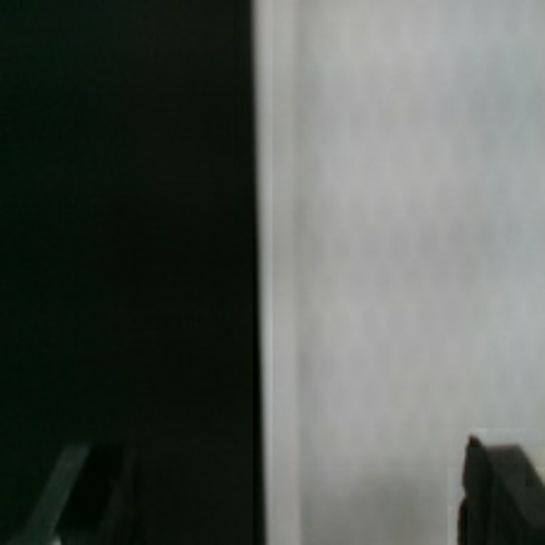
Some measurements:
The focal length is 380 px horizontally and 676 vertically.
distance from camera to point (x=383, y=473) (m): 0.104
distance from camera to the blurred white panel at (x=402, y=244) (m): 0.096
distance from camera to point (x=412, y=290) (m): 0.097
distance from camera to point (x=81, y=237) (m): 0.099
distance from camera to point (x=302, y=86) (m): 0.091
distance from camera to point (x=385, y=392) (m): 0.101
